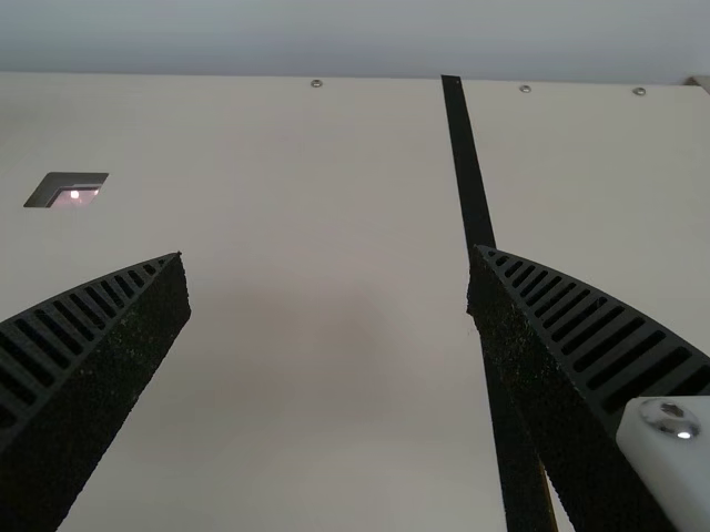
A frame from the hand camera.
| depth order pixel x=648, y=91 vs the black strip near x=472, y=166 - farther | pixel x=648, y=91 |
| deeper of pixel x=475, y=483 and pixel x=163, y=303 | pixel x=475, y=483 |
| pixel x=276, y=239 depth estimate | 37.5 cm |
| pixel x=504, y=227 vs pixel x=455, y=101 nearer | pixel x=504, y=227 |
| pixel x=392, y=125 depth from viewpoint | 47.7 cm |
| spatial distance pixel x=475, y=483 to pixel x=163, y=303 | 22.3 cm |
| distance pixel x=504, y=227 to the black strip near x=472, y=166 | 8.4 cm |
